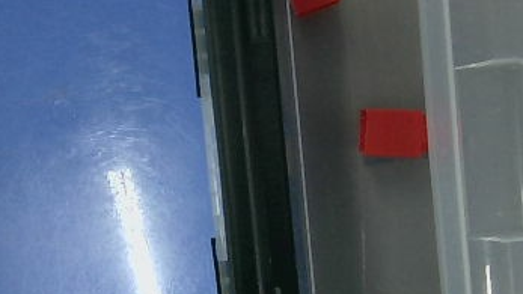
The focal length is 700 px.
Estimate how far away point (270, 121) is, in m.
0.32
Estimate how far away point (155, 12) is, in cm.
47.7
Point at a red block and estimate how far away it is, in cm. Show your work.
Location: (392, 133)
Edges: (393, 109), (393, 157)
Size in the image = 157 - 109 = 48 px
Actual size ~ 3.2 cm
Distance = focal length * actual size / size in the image = 700 * 3.2 / 48 = 46.7 cm
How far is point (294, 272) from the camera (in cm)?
33.1
